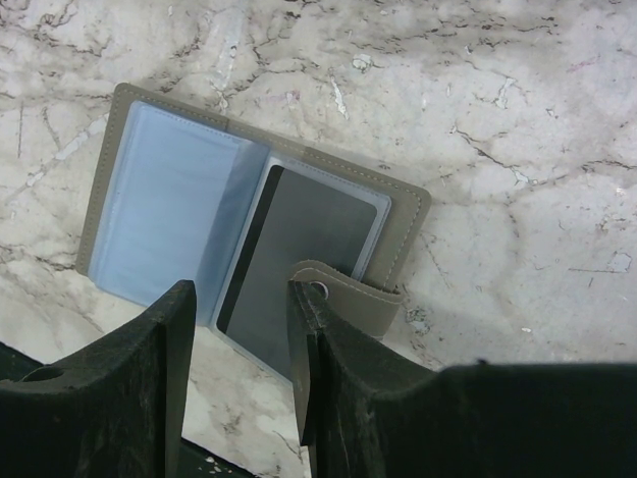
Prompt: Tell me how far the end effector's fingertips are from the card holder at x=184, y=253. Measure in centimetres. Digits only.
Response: 7

